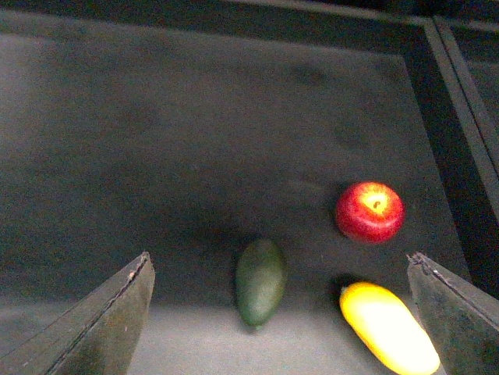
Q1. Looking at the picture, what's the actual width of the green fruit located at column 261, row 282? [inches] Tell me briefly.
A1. Approximately 2.2 in.

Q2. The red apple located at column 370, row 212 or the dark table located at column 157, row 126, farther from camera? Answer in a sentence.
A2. The dark table sits farther back.

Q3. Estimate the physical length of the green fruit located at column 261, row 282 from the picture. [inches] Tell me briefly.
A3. close to 3.8 in

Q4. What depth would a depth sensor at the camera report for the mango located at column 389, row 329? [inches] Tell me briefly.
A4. Roughly 12.5 in.

